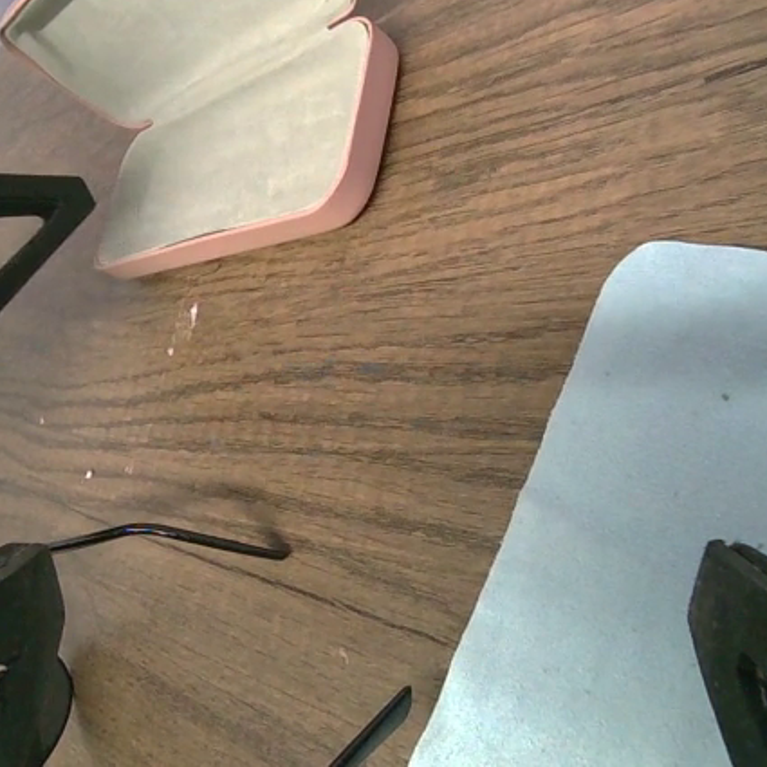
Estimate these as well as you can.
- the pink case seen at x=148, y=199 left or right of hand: left
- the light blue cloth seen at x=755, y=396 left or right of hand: right
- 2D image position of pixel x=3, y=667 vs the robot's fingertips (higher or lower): lower
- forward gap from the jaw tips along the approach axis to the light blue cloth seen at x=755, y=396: 3.6cm
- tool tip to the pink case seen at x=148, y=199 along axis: 24.3cm
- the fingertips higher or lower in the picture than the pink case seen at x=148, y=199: lower
